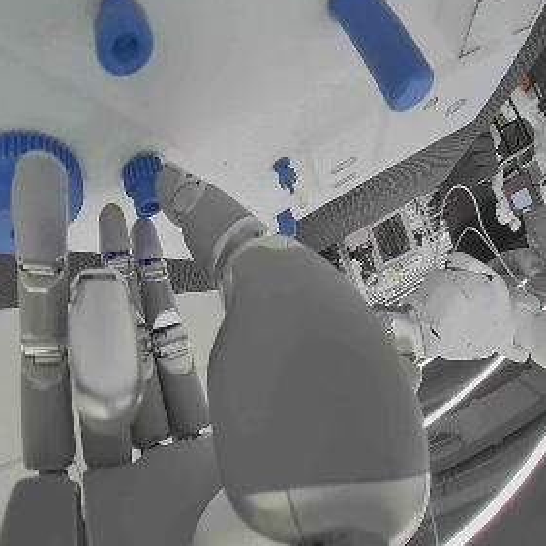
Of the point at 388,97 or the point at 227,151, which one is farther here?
the point at 227,151

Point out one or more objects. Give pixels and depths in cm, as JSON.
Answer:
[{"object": "blue gear", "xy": [0, 188], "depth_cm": 5.8}]

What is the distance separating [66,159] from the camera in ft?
0.258

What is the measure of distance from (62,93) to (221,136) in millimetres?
81

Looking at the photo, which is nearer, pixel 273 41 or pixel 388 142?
pixel 273 41

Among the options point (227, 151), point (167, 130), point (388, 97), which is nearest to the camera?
point (388, 97)

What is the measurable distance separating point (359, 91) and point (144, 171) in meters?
0.130

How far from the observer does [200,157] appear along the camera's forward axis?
0.448ft

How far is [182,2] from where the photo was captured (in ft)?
0.195

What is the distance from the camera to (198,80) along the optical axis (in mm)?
89

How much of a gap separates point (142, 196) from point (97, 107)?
40 mm

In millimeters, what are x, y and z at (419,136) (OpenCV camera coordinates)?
(157, -112, 245)

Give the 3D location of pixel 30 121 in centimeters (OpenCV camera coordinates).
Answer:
(-8.2, -4.5, 5.9)

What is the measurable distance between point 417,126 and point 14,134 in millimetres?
289

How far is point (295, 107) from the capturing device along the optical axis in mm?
136

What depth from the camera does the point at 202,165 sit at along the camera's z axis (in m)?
0.145

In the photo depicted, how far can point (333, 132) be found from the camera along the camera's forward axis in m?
0.179

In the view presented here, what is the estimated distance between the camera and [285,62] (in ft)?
0.334
